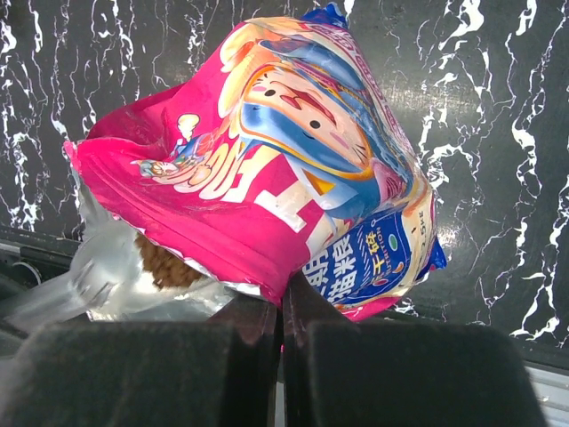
The bag @ (x=268, y=170) sits 0.132 m from the camera.
The spot at (x=19, y=120) sits 0.524 m from the camera.
The spot at (x=278, y=120) sits 0.140 m from the camera.
The spot at (x=400, y=109) sits 0.395 m from the camera.
The spot at (x=495, y=173) sits 0.387 m from the camera.
